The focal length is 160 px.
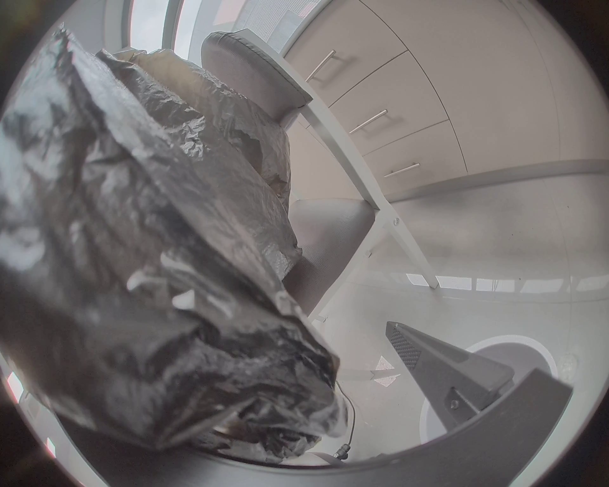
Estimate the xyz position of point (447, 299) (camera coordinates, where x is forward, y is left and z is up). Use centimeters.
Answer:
(39.3, -44.2, -17.1)

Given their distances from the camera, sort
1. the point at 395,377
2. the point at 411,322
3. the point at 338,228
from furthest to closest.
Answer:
1. the point at 411,322
2. the point at 395,377
3. the point at 338,228

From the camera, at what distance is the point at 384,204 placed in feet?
0.848

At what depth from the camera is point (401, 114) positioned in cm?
37.0

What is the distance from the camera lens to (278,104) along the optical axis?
0.169 m

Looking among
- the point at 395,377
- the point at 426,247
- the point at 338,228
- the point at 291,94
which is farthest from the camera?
the point at 426,247

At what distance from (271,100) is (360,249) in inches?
9.78

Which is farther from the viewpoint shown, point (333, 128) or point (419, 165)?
point (419, 165)

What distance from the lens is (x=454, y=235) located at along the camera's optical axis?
46.7 cm

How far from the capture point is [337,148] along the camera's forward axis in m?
0.218

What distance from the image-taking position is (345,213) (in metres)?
0.276

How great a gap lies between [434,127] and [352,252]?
49.5 centimetres

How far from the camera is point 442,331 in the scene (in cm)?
35.5

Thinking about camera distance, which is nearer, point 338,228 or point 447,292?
point 338,228

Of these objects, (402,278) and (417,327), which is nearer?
(417,327)

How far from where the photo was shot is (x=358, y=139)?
0.527m

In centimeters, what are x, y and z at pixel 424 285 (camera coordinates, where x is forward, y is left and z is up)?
(47.6, -41.2, -14.0)

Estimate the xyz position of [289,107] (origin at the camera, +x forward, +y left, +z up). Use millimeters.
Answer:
(168, 18, 170)

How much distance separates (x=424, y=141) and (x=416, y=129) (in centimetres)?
5.0

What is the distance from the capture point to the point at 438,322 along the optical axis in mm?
379

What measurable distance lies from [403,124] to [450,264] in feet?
1.573

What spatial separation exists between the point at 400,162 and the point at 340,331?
71.2 cm

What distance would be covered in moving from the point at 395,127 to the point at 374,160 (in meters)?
0.162
